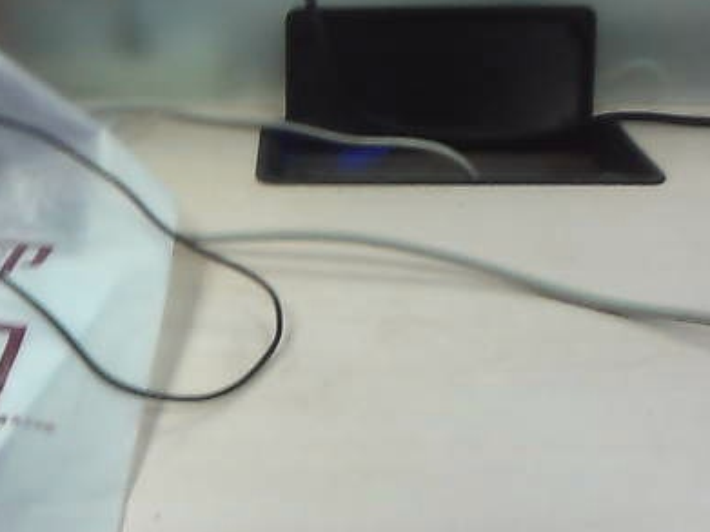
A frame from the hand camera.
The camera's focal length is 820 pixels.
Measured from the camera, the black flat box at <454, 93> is 24in away.
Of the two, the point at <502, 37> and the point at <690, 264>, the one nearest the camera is the point at <690, 264>.
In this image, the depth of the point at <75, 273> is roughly 15in.
